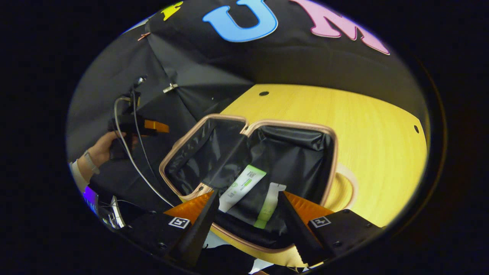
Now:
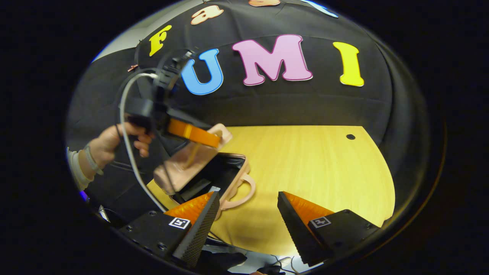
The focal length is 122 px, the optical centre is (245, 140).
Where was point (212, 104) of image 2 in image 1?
[260, 53]
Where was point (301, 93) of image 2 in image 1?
[379, 62]
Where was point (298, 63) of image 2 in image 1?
out of view
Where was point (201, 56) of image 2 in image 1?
[239, 2]
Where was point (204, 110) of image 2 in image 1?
[245, 61]
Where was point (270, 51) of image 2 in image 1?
out of view
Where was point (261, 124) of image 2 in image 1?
[328, 87]
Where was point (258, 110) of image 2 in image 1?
[327, 68]
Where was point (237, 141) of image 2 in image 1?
[299, 106]
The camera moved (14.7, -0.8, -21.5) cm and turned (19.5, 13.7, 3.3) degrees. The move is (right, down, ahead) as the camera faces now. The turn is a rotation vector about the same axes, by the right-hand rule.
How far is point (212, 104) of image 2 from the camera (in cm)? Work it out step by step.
In image 1: (260, 53)
Lens distortion: too large to triangulate
Estimated depth ≈ 76.9 cm
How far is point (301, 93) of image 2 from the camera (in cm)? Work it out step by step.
In image 1: (379, 62)
Lens distortion: too large to triangulate
Estimated depth ≈ 54.5 cm
